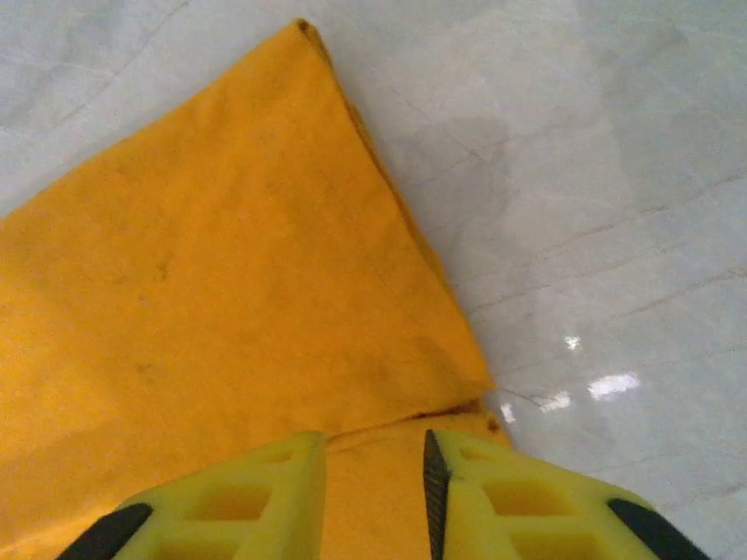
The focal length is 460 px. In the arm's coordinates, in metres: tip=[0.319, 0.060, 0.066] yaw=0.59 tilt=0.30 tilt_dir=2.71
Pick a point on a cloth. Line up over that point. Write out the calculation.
Cloth: pixel (224, 288)
Spot straight below the gripper: (400, 359)
Offset right in the picture: about -0.058 m
Offset up in the picture: about 0.022 m
Picture right, in the arm's axes = (cos(yaw), sin(yaw)) = (cos(0.59), sin(0.59)) = (0.831, 0.556)
Picture up, in the arm's axes = (-sin(yaw), cos(yaw)) = (-0.556, 0.831)
Move = offset right * picture right + offset up * picture up = -0.058 * (0.831, 0.556) + 0.022 * (-0.556, 0.831) = (-0.060, -0.014) m
New position = tip + move = (0.319, 0.060) + (-0.060, -0.014) = (0.259, 0.046) m
Distance to move = sqrt((-0.060)^2 + (-0.014)^2) = 0.062 m
Lined up already (within 0.02 m)? 0.062 >= 0.02, so no
